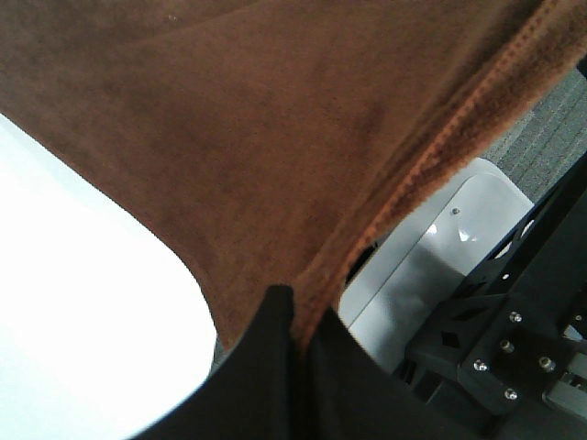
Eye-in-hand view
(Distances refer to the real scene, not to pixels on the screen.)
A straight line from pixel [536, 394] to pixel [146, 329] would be 286 mm long.
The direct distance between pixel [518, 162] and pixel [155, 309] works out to 1392 mm.
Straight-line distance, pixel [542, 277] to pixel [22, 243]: 458 mm.
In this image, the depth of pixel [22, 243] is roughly 322 mm.
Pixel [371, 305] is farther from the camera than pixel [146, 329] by 191 mm.
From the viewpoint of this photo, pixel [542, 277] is 450 mm away.
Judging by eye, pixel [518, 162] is 1447 mm from the camera.
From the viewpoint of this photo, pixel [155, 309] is 341 mm away.
